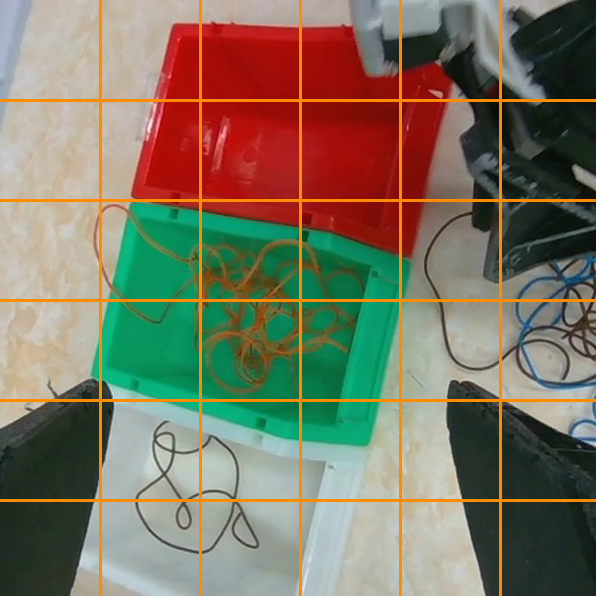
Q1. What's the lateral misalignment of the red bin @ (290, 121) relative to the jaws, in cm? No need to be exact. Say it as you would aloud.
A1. Right by one centimetre

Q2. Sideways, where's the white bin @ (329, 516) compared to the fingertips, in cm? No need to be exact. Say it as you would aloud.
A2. Right by three centimetres

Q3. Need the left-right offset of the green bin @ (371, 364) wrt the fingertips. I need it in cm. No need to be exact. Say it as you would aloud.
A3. Right by six centimetres

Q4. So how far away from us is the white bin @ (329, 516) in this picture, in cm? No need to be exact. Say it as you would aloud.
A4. Thirty-six centimetres

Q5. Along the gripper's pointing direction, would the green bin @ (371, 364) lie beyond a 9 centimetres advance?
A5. Yes

